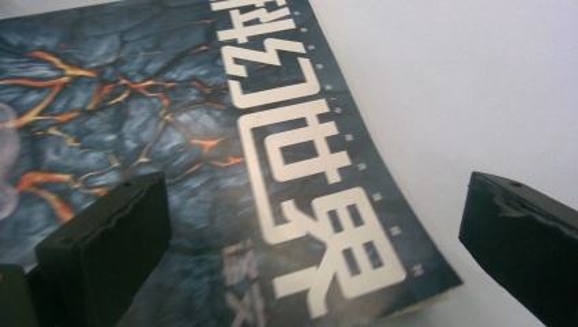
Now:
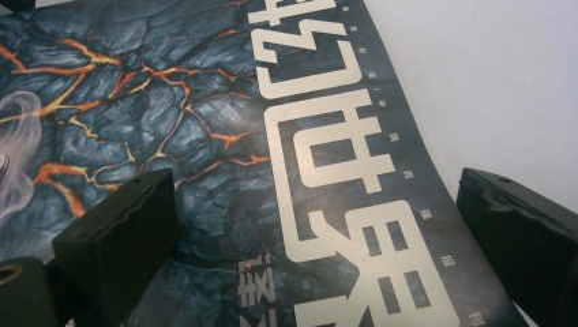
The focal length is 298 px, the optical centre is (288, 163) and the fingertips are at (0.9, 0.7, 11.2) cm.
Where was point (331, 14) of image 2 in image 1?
[292, 34]
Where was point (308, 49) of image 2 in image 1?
[273, 65]
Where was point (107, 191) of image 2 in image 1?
[94, 195]
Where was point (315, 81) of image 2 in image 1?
[281, 92]
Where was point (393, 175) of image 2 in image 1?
[350, 167]
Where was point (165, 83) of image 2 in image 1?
[143, 95]
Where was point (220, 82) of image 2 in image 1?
[196, 94]
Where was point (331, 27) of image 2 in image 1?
[292, 46]
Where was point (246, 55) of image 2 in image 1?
[218, 69]
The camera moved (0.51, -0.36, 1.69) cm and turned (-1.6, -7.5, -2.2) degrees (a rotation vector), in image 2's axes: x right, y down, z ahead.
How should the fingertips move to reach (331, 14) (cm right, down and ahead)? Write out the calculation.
Match in image 1: (292, 34)
Lens distortion: small
Without the rotation = (292, 34) rotated by (1.6, 7.5, 2.2) degrees = (337, 23)
Disparity in y = 23 − 14 = 9 px, too small to triangulate
Estimated depth ≈ 13.4 cm
Right of the camera = (x − centre x) × depth ÷ focal length = (331 − 288) × 13.4 ÷ 298 = 1.9 cm
Down from the camera = (y − centre y) × depth ÷ focal length = (14 − 163) × 13.4 ÷ 298 = -6.7 cm
From the fingertips = (right, down, depth) − fingertips = (1.9, -6.7, 13.4) − (0.9, 0.7, 11.2) = (1.0, -7.4, 2.2) cm
Would the fingertips close on that exact spot? no
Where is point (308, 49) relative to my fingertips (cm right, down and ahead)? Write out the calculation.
Match in image 1: (273, 65)
Lens distortion: small
Without the rotation = (273, 65) rotated by (1.6, 7.5, 2.2) degrees = (316, 56)
Disparity in x = 316 − 308 = 8 px, too small to triangulate
Estimated depth ≈ 12.6 cm
Right of the camera = (x − centre x) × depth ÷ focal length = (308 − 288) × 12.6 ÷ 298 = 0.8 cm
Down from the camera = (y − centre y) × depth ÷ focal length = (49 − 163) × 12.6 ÷ 298 = -4.8 cm
From the fingertips = (right, down, depth) − fingertips = (0.8, -4.8, 12.6) − (0.9, 0.7, 11.2) = (-0.1, -5.5, 1.4) cm
Would the fingertips close on that exact spot? no
